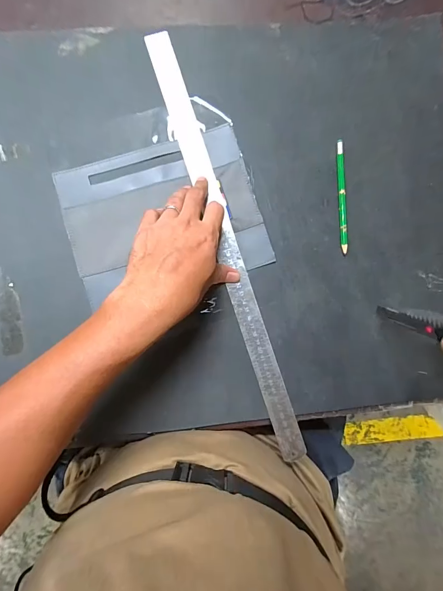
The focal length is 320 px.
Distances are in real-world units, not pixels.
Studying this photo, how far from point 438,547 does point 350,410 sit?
120.2 cm

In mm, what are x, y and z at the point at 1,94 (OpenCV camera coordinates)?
(-257, -235, 376)

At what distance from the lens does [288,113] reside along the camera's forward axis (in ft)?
1.301

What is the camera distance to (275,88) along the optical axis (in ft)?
1.299

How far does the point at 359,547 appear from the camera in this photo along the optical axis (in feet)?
3.772

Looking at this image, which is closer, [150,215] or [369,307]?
[150,215]

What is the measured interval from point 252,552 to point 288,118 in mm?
442

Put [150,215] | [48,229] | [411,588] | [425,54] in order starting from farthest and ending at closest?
1. [411,588]
2. [425,54]
3. [48,229]
4. [150,215]

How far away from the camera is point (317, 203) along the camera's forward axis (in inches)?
15.44

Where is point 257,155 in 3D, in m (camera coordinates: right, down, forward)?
(0.044, -0.168, 0.386)

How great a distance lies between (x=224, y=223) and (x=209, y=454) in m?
0.254

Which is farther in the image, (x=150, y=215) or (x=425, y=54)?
(x=425, y=54)

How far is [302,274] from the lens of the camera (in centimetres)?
38.4

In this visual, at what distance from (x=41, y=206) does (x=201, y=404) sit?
0.292 meters

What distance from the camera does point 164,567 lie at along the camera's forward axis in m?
0.220

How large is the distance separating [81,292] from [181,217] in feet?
0.481

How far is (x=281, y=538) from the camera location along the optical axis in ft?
0.848

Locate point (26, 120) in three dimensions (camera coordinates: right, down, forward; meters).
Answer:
(-0.229, -0.206, 0.378)

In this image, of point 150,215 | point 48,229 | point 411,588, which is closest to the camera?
point 150,215

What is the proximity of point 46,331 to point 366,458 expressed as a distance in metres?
1.210

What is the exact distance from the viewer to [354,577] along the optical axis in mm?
1138

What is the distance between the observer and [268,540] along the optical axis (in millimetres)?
251
